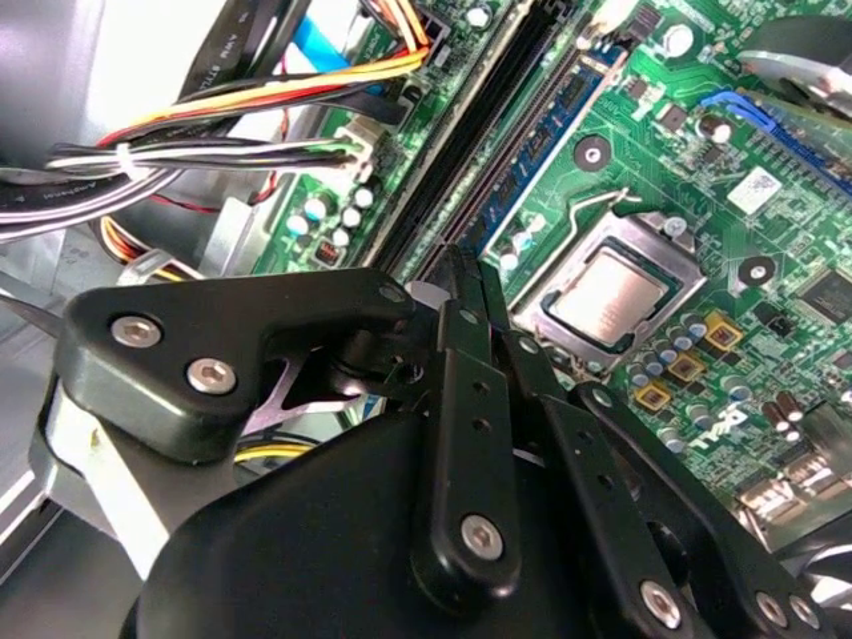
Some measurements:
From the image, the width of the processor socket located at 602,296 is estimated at 5.7cm.
